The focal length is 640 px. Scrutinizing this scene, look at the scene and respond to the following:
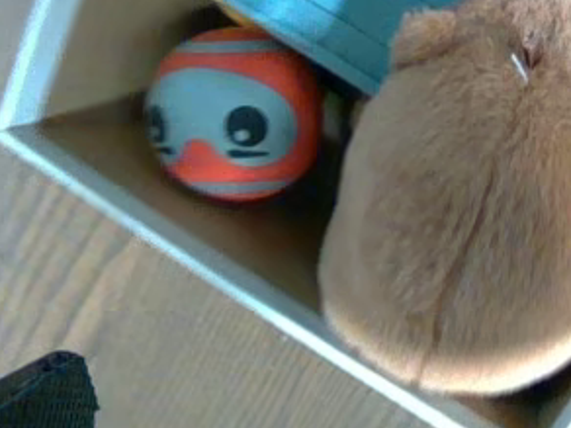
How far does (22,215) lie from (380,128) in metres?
0.26

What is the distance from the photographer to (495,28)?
13.5cm

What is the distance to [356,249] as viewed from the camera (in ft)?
0.49

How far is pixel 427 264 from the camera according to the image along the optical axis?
0.14 metres

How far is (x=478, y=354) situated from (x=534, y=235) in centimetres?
3.0

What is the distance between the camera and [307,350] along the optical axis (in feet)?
0.97

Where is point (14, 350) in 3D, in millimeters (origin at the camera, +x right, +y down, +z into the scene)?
(-142, 72, 371)

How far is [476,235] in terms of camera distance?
0.13 meters

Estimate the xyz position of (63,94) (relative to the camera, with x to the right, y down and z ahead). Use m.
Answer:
(-0.071, -0.039, 0.217)

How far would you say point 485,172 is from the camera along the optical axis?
129mm

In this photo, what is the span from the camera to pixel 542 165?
0.12 metres

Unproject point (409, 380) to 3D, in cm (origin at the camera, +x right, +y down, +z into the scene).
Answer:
(3.0, 3.9, 15.1)

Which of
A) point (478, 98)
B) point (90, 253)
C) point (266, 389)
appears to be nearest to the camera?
point (478, 98)

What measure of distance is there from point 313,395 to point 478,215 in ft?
0.62

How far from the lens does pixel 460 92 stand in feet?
0.43

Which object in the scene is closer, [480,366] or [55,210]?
[480,366]

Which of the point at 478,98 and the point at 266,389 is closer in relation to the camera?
the point at 478,98

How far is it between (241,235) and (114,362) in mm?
164

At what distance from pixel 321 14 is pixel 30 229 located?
22.5 cm

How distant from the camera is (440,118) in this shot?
133 mm

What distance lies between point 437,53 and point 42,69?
126 millimetres

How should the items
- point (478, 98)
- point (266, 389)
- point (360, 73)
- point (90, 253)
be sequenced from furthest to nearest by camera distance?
point (90, 253), point (266, 389), point (360, 73), point (478, 98)
